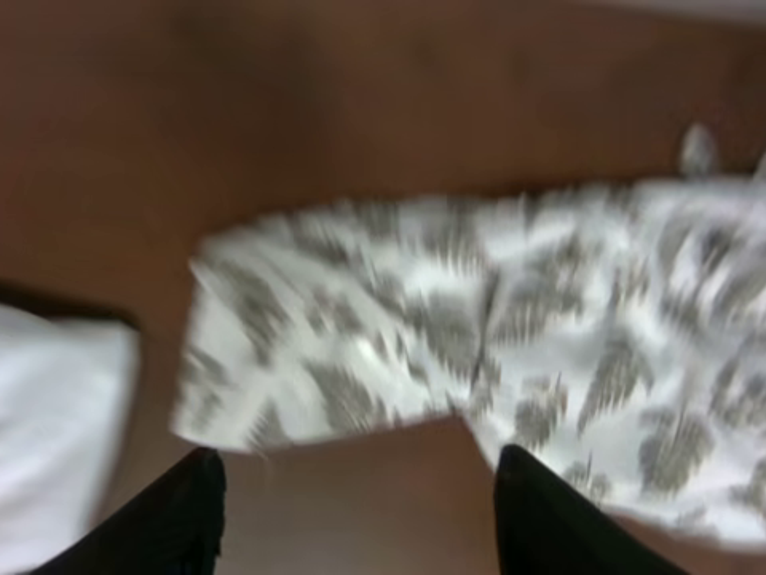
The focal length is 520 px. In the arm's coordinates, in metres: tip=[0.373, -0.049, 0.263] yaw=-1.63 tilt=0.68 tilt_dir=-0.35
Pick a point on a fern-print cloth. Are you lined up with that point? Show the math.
Fern-print cloth: at (619, 320)
Going straight down, the gripper lands at: (256, 409)
Gap right in the picture ~ 0.275 m
Gap up in the picture ~ 0.069 m
Picture right, in the arm's axes = (cos(yaw), sin(yaw)) = (cos(-1.63), sin(-1.63)) = (-0.059, -0.998)
Picture up, in the arm's axes = (-sin(yaw), cos(yaw)) = (0.998, -0.059)
Move = gap right * picture right + gap up * picture up = 0.275 * (-0.059, -0.998) + 0.069 * (0.998, -0.059) = (0.053, -0.279) m
New position = tip + move = (0.373, -0.049) + (0.053, -0.279) = (0.426, -0.328) m
Distance to move = sqrt(0.053**2 + (-0.279)**2) = 0.284 m
Lined up (within 0.02 m)? 0.284 >= 0.02, so no
